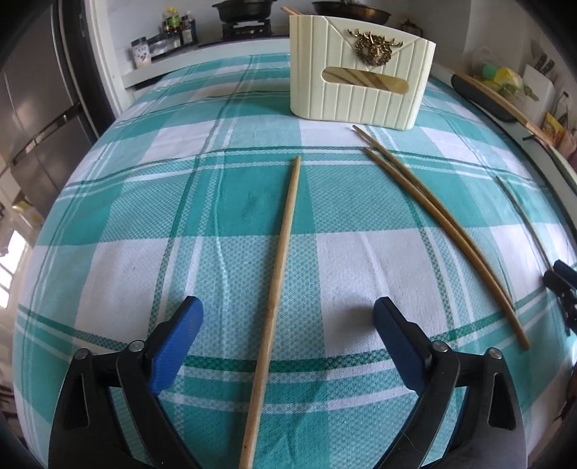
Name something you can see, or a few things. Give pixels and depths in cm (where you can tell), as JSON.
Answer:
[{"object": "steel fridge", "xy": [32, 108]}, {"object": "cream ribbed utensil holder", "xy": [361, 71], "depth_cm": 17.2}]

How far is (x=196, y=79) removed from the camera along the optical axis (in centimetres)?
37.7

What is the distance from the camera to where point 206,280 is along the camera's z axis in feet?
0.406

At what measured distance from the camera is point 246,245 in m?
0.137

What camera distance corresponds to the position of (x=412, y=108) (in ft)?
0.650

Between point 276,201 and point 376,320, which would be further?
point 276,201

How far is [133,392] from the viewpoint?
0.042m

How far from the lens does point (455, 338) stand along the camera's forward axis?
0.096 m

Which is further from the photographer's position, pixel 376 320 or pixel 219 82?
pixel 219 82

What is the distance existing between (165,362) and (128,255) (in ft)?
0.338

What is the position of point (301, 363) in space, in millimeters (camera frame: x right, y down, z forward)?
(7, 62, 98)

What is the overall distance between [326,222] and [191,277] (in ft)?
0.307

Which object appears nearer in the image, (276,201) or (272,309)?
(272,309)

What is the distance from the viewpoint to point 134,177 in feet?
0.596

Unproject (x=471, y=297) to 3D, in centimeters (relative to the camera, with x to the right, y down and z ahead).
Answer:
(12.7, 4.0, 11.0)

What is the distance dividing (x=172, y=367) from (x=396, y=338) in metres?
0.092

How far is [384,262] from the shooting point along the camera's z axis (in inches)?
5.06

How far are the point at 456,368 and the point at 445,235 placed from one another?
0.118 m
